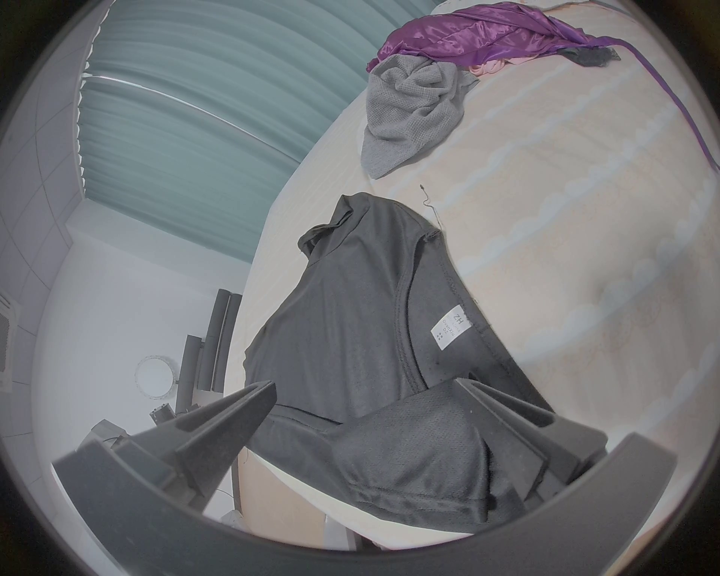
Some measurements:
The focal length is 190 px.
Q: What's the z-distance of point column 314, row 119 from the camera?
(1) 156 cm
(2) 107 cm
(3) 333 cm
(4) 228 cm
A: 2
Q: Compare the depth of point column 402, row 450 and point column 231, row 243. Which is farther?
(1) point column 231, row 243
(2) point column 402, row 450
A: 1
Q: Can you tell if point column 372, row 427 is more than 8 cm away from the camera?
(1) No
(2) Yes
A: 2
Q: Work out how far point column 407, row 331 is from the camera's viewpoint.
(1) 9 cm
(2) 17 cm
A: 2
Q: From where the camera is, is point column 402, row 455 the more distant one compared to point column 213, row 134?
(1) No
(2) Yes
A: 1
